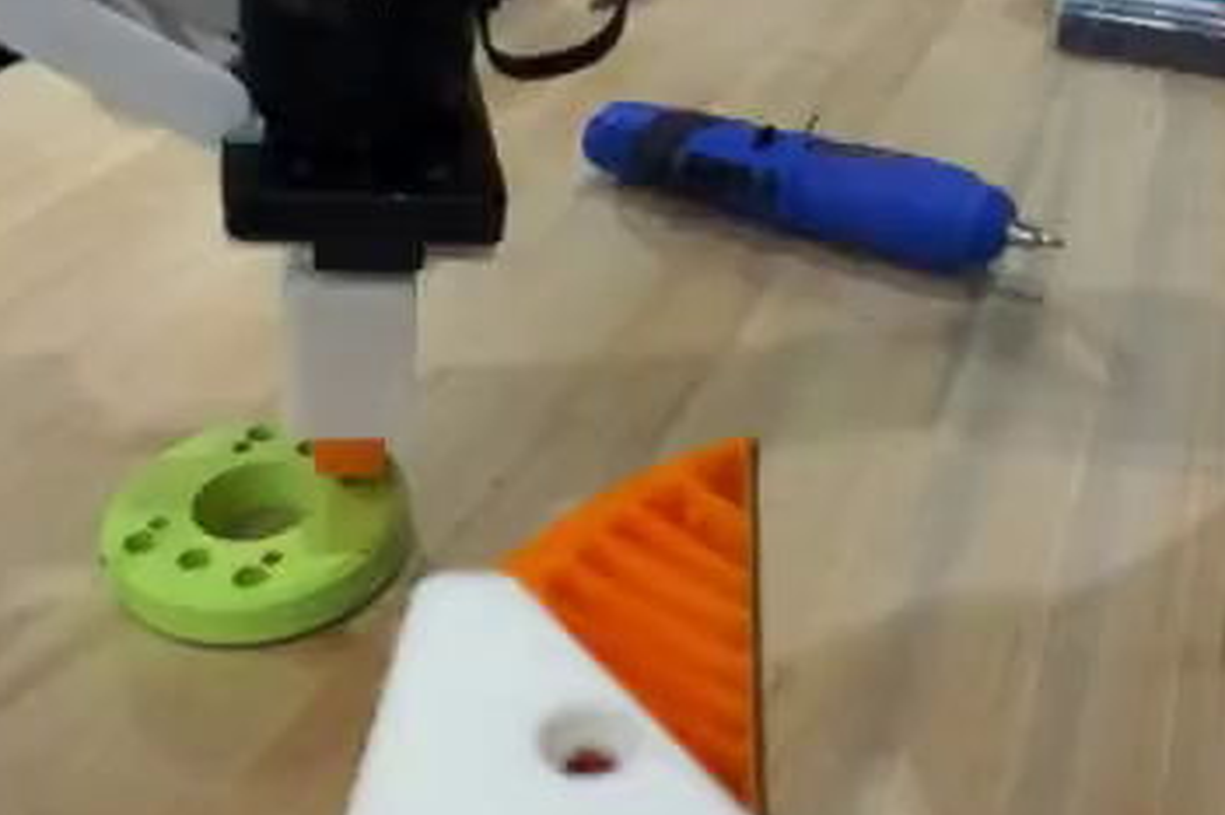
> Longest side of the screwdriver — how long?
around 22.8 cm
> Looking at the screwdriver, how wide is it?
around 4.3 cm
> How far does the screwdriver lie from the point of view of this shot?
around 54.9 cm
